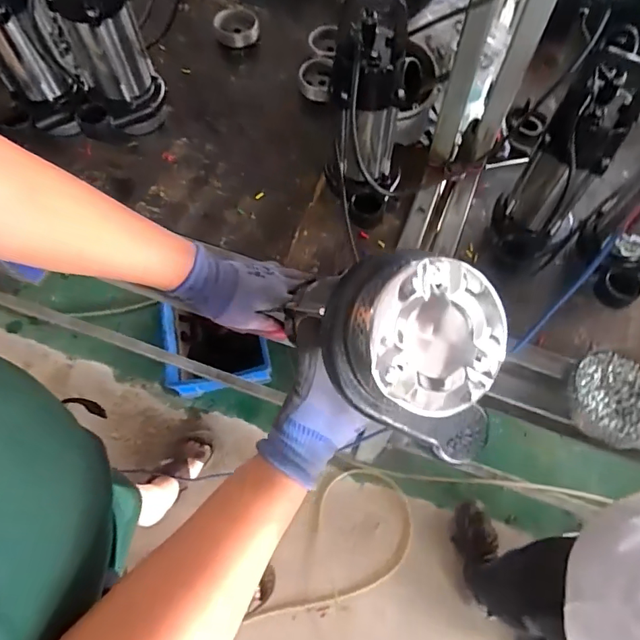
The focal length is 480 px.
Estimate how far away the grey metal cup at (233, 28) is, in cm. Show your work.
Edge pixels: (213, 28), (259, 28)
Actual span ≈ 9.8 cm
Apparent span = 259 − 213 = 46 px
Distance = focal length × actual span / apparent span = 480 × 9.8 / 46 = 102.3 cm
